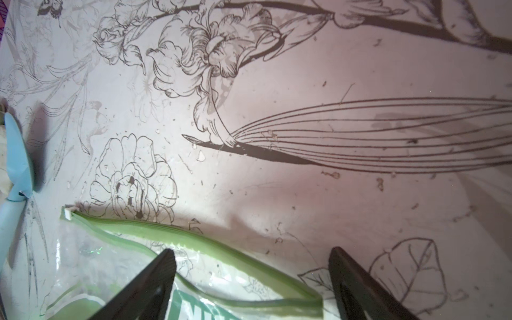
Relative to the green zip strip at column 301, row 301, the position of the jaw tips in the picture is higher.
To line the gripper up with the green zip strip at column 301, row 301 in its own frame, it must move 2.7 centimetres down.
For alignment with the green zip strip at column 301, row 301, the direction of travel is right.
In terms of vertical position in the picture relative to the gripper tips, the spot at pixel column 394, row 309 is further down.
